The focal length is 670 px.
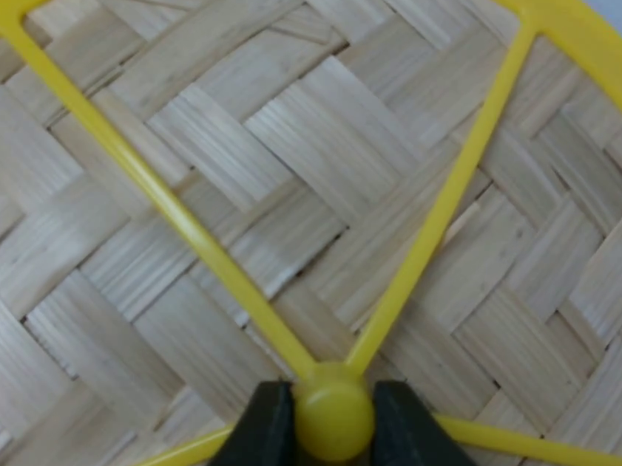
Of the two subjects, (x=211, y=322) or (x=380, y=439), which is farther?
(x=211, y=322)

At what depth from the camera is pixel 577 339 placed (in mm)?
139

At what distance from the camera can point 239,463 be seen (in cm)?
8.6

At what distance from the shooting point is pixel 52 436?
0.118 meters

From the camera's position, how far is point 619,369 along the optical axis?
0.140m

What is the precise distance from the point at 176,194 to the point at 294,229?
2.4 cm

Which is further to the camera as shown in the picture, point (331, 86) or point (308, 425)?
point (331, 86)

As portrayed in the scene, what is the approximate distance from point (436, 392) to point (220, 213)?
0.181 feet

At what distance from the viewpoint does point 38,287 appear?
0.124 meters

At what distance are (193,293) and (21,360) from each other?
33 millimetres

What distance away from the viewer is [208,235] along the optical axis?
12.9cm

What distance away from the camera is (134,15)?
144 millimetres

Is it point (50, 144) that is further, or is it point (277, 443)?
point (50, 144)

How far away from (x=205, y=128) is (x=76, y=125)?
0.025 metres

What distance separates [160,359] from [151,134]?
1.77 inches

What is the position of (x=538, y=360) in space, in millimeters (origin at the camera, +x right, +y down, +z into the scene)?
(46, 26, 136)

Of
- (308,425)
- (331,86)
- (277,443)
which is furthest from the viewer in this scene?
(331,86)

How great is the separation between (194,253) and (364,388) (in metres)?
0.041

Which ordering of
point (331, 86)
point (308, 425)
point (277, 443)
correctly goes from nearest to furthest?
point (277, 443)
point (308, 425)
point (331, 86)

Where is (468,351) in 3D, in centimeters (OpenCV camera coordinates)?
(3.1, 2.4, 13.4)

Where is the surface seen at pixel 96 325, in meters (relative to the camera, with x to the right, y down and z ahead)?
(-0.040, 0.017, 0.124)

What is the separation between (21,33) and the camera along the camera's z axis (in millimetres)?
138

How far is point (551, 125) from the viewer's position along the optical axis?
0.500ft
